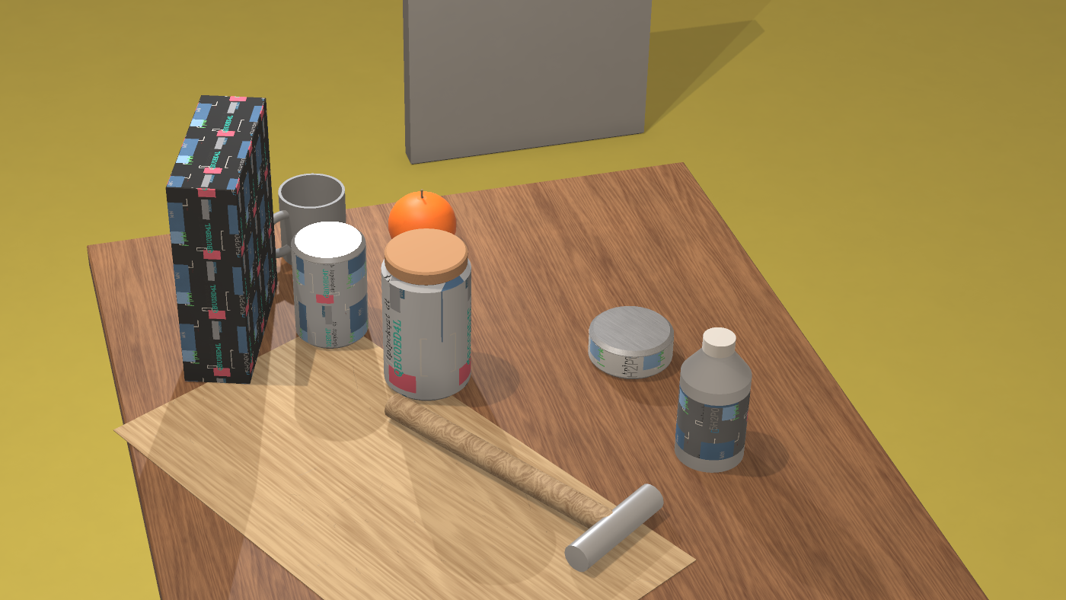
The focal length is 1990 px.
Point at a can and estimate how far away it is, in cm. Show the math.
Position in the image: (330, 284)
Endpoints: (327, 221), (332, 348)
Size in the image = sqrt((332 - 327)^2 + (348 - 221)^2) = 127 px
Real size ≈ 12.7 cm
Depth = focal length * real size / size in the image = 1990 * 12.7 / 127 = 199.0 cm
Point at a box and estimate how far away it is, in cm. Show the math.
Position in the image: (223, 238)
Endpoints: (213, 95), (230, 382)
Size in the image = sqrt((230 - 213)^2 + (382 - 95)^2) = 288 px
Real size ≈ 28.3 cm
Depth = focal length * real size / size in the image = 1990 * 28.3 / 288 = 195.5 cm
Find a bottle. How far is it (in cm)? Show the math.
Position in the image: (713, 405)
Endpoints: (707, 471), (720, 327)
Size in the image = sqrt((720 - 707)^2 + (471 - 327)^2) = 145 px
Real size ≈ 14.1 cm
Depth = focal length * real size / size in the image = 1990 * 14.1 / 145 = 193.5 cm
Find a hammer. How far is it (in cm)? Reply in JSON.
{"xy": [536, 483], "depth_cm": 180.9}
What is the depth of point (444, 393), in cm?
193.4
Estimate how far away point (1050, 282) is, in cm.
330.1
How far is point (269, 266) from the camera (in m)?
2.040
